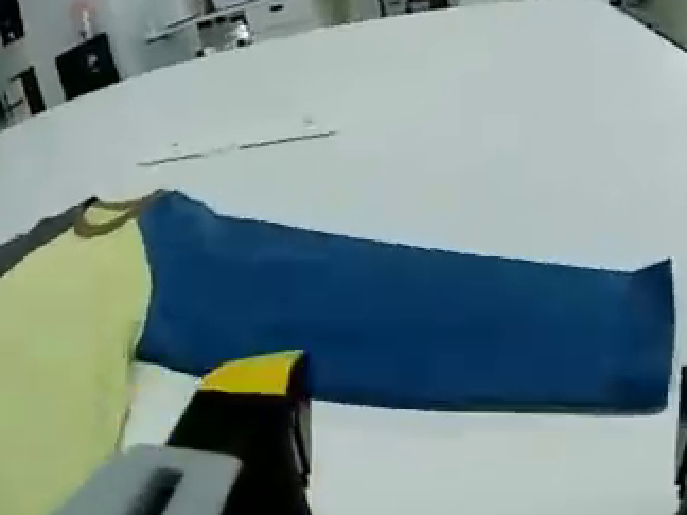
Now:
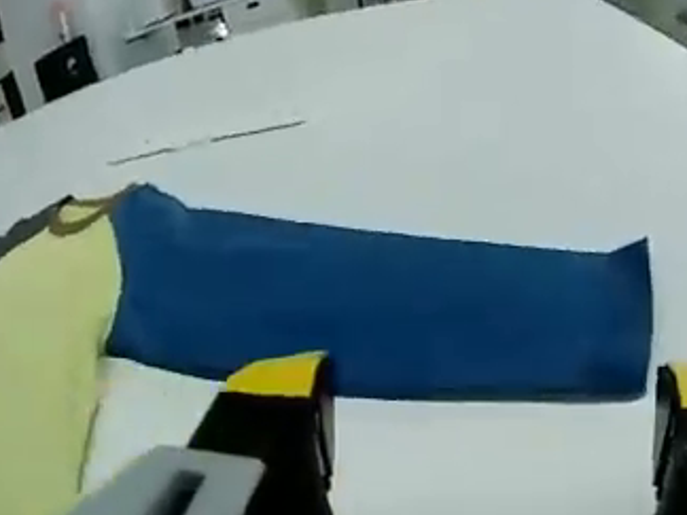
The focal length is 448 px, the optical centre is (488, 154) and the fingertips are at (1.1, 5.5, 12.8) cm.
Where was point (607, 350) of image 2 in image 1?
[630, 366]
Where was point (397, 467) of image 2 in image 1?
[415, 477]
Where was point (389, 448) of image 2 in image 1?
[408, 458]
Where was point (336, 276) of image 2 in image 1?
[359, 288]
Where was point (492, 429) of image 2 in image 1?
[514, 440]
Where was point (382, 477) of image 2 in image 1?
[398, 487]
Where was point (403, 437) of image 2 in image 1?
[423, 446]
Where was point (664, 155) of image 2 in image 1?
[685, 174]
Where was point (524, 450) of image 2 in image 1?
[546, 460]
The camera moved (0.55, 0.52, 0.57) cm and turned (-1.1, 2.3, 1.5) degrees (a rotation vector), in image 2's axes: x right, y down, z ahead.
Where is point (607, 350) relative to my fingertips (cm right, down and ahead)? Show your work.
Match in image 1: (630, 366)
Lens distortion: too large to triangulate
Depth by eye ≈ 17.5 cm
Right of the camera ≈ 5.1 cm
Down from the camera ≈ 8.4 cm
From the fingertips = (right, down, depth) - fingertips = (5.1, 8.4, 17.5) - (1.1, 5.5, 12.8) = (4.0, 2.9, 4.7) cm
Would closing now pinch that exact spot? no
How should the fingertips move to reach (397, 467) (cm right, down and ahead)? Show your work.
Match in image 1: (415, 477)
Lens distortion: too large to triangulate
Depth by eye ≈ 13.9 cm
Right of the camera ≈ -3.5 cm
Down from the camera ≈ 12.0 cm
From the fingertips = (right, down, depth) - fingertips = (-3.5, 12.0, 13.9) - (1.1, 5.5, 12.8) = (-4.6, 6.5, 1.1) cm
Would closing now pinch that exact spot? no
